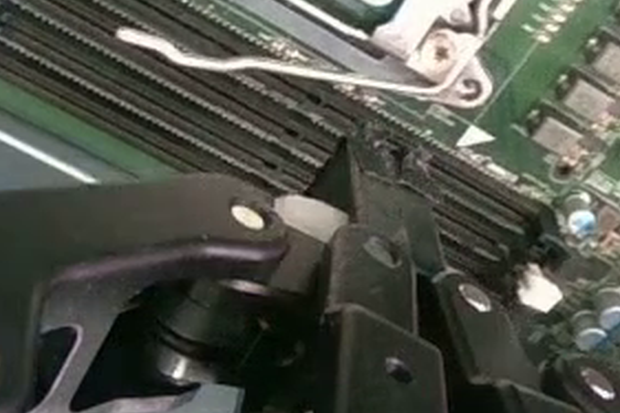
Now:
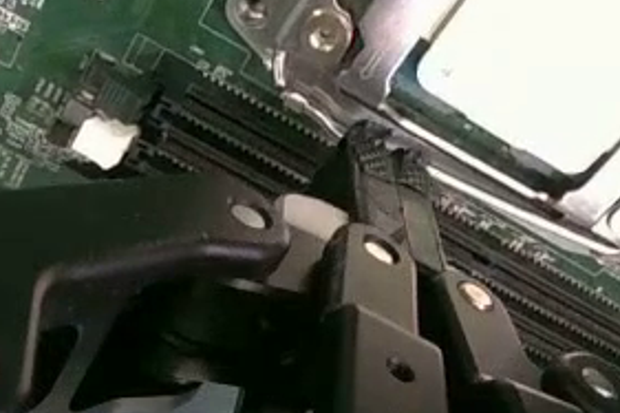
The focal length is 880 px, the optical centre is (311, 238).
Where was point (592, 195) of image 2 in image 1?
[401, 29]
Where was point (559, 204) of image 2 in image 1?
[374, 40]
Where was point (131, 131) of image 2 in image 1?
out of view
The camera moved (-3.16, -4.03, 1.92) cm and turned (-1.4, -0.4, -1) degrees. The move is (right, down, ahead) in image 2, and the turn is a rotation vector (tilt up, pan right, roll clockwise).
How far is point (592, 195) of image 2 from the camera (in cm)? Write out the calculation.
Same point in image 1: (401, 29)
Lens distortion: small
Without the rotation = (401, 29) rotated by (1.4, 0.4, 1) degrees = (412, 8)
Parallax in y = 8 - 195 = -187 px
Pixels from centre = 8 - 238 = -230 px
Depth = (focal length * move down - pixels from centre * move ahead) / parallax = (880 * (-4.03) - (-230) * 1.92) / (-187) = (-3546.4 - (-441.6)) / (-187) = -3104.8 / (-187) = 16.6 cm
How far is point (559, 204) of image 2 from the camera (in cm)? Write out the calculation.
Same point in image 1: (374, 40)
Lens distortion: small
Without the rotation = (374, 40) rotated by (1.4, 0.4, 1) degrees = (384, 18)
Parallax in y = 18 - 204 = -186 px
Pixels from centre = 18 - 238 = -220 px
Depth = (focal length * move down - pixels from centre * move ahead) / parallax = (880 * (-4.03) - (-220) * 1.92) / (-186) = (-3546.4 - (-422.4)) / (-186) = -3124 / (-186) = 16.8 cm
